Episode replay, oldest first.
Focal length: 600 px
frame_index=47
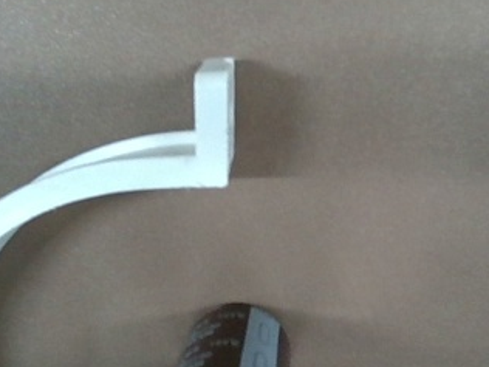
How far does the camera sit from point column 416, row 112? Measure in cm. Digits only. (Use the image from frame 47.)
14.7
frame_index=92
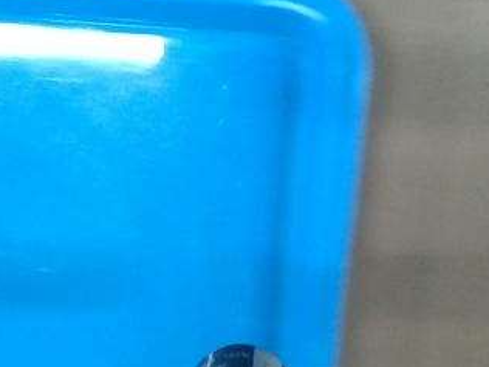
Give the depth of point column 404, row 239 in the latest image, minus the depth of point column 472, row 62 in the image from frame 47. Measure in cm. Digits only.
14.0
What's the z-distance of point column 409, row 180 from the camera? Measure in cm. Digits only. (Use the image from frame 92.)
27.8
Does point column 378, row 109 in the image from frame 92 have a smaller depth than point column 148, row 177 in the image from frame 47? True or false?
false
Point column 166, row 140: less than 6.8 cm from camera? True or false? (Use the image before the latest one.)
false
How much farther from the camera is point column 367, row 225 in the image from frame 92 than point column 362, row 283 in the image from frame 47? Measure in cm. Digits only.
12.6
